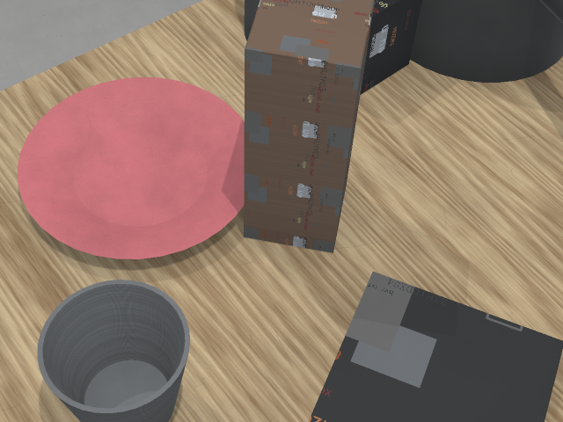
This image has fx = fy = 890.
For my depth test, please say which of the box near (301, 117) and the plate near (135, 168) is the farther object. The plate.
Which one is more distant from the lens: the cup near (115, 352) or the spot at pixel (239, 156)? The spot at pixel (239, 156).
What's the camera's distance to the spot at pixel (484, 202)? Give it in millimeters. 695mm.
Tell me the distance between the camera and the spot at pixel (157, 184). Give it in millimeters. 688mm.
how far is it the box near (301, 117) to the cup near (115, 352)
Give it in millimeters. 198mm.
nearer the camera? the spot at pixel (59, 50) or the spot at pixel (391, 320) The spot at pixel (391, 320).
